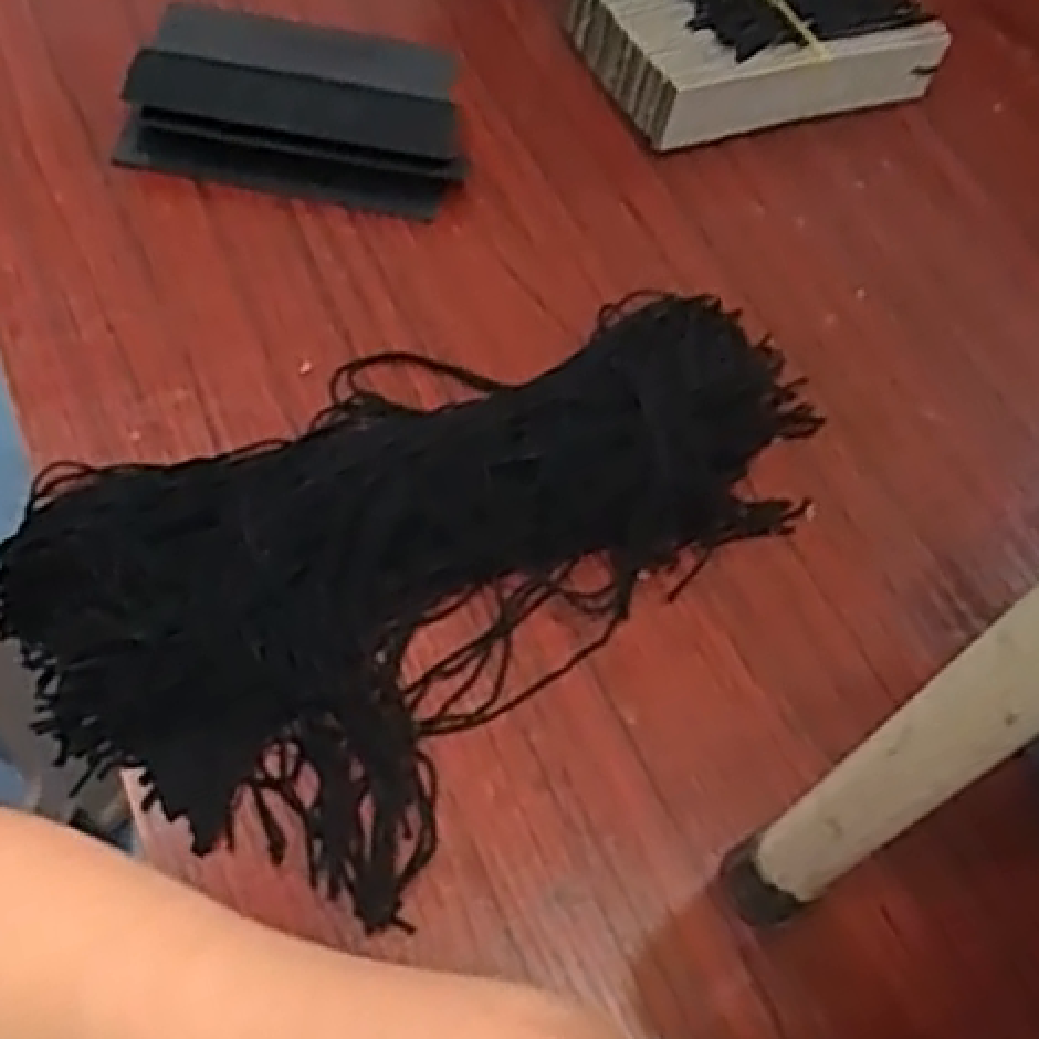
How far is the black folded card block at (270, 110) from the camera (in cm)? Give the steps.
Edges: (123, 84), (463, 147)
True size ≈ 13.6 cm
Size in the image = √((463 − 123)² + (147 − 84)²) = 346 px
Focal length ≈ 1310 px
Distance = focal length × true size ÷ size in the image = 1310 × 13.6 ÷ 346 = 51.5 cm
